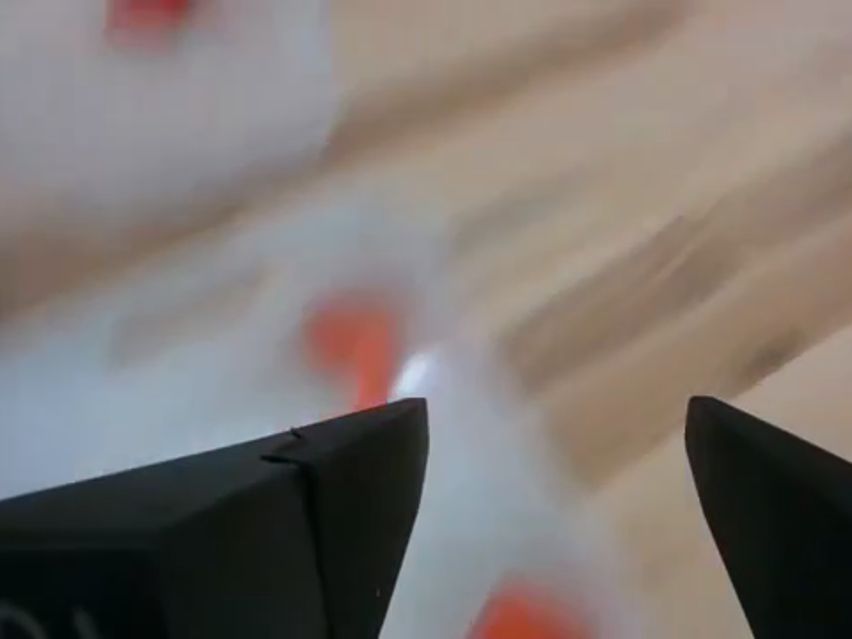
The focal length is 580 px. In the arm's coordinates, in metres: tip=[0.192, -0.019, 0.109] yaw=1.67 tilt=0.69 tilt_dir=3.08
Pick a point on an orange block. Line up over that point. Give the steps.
Orange block: at (354, 341)
Going straight down, the gripper lands at: (489, 478)
Offset right in the picture ≈ -0.060 m
Offset up in the picture ≈ 0.056 m
Picture right, in the arm's axes = (cos(yaw), sin(yaw)) = (cos(1.67), sin(1.67)) = (-0.099, 0.995)
Picture up, in the arm's axes = (-sin(yaw), cos(yaw)) = (-0.995, -0.099)
Move = offset right × picture right + offset up × picture up = -0.060 × (-0.099, 0.995) + 0.056 × (-0.995, -0.099) = (-0.050, -0.065) m
Target = tip + move = (0.192, -0.019) + (-0.050, -0.065) = (0.142, -0.084) m
Distance to move = √((-0.050)² + (-0.065)²) = 0.082 m
Lined up already (within 0.02 m)? 0.082 ≥ 0.02, so no
